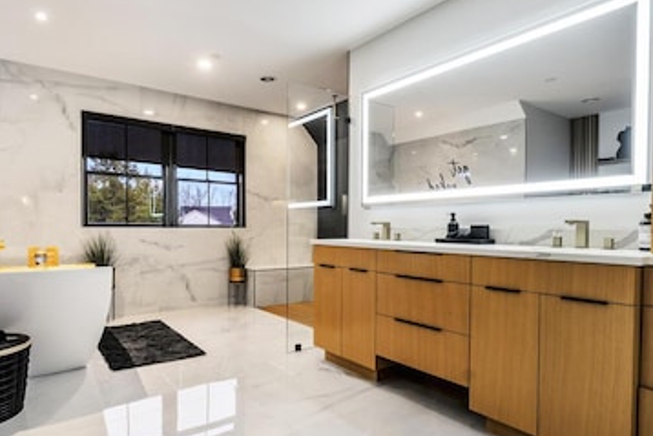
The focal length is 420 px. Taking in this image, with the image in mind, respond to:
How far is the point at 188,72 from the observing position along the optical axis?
4.13 meters

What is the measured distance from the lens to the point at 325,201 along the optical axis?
3737 mm

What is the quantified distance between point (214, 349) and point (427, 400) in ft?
5.72

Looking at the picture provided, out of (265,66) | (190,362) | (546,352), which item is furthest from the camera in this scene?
(265,66)

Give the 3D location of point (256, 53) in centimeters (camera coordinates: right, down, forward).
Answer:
(-64, -142, 373)

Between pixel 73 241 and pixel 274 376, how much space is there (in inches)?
112

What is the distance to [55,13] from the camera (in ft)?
9.82

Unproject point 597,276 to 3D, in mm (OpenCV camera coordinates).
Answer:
(1016, 228, 1663)

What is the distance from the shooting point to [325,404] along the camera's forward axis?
2321 millimetres

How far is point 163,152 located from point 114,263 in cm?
137

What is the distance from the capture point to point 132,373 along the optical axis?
2749 millimetres

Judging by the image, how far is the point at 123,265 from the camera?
4.49m

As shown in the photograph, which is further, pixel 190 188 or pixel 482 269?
pixel 190 188

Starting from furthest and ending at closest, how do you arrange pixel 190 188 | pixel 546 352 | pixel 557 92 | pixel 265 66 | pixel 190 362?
pixel 190 188
pixel 265 66
pixel 190 362
pixel 557 92
pixel 546 352

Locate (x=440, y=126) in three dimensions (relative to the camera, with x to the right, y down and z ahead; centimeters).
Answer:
(75, -60, 293)

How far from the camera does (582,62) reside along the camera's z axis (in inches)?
90.3

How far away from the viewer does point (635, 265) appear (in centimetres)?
158

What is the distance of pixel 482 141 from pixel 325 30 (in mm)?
1494

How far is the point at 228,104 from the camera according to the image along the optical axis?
5254 mm

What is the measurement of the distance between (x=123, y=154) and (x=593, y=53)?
169 inches

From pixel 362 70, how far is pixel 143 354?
285 centimetres

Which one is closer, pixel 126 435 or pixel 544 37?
pixel 126 435

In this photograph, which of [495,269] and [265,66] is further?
[265,66]
